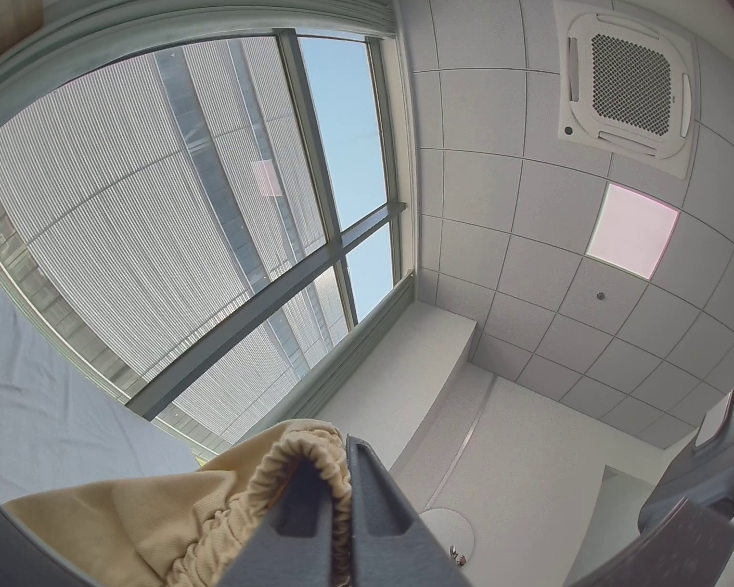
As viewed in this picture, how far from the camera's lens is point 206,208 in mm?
1038

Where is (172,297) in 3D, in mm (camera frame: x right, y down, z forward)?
(-952, 4, 1003)

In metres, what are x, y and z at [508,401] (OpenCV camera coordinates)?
(1.731, 1.251, 2.643)

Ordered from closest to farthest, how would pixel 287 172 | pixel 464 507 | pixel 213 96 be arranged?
pixel 213 96 < pixel 287 172 < pixel 464 507

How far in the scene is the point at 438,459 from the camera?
2235 mm

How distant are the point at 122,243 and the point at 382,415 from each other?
211.5 centimetres

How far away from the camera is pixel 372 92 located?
5.745ft

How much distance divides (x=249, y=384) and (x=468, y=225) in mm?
2141

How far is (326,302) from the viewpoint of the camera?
1.994 metres

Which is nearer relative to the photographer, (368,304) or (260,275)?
(260,275)

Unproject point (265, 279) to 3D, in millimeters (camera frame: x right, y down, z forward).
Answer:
(-638, -93, 1492)

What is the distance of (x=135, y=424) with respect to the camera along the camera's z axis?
0.705 meters

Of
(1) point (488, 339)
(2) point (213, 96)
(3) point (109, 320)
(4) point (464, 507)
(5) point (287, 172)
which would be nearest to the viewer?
(3) point (109, 320)

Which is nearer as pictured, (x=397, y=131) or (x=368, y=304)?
(x=397, y=131)

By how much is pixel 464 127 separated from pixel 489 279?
1.334 m

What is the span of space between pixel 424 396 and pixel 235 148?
2272 millimetres

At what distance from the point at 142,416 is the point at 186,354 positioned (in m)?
0.409

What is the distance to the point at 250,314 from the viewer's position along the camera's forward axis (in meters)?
1.336

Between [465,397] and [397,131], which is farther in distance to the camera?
[465,397]

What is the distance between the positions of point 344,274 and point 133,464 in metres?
1.785

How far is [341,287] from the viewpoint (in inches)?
81.30

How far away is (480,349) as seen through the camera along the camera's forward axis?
2.847m

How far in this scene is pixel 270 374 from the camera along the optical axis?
161.8 centimetres
